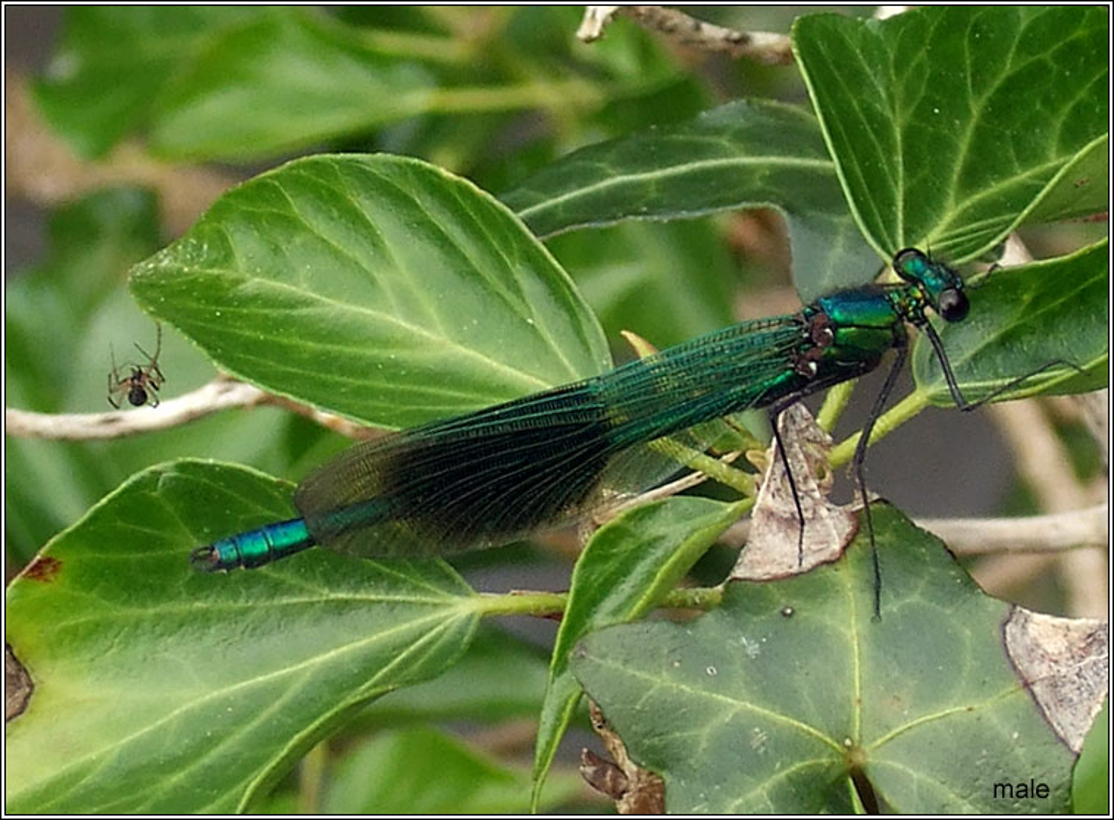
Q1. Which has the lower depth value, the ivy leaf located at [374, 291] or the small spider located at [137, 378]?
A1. ivy leaf

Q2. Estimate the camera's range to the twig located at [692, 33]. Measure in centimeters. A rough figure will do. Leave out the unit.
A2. 11

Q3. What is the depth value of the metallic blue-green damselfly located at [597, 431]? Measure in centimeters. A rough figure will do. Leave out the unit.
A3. 12

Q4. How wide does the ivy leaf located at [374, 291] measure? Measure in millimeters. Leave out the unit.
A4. 14

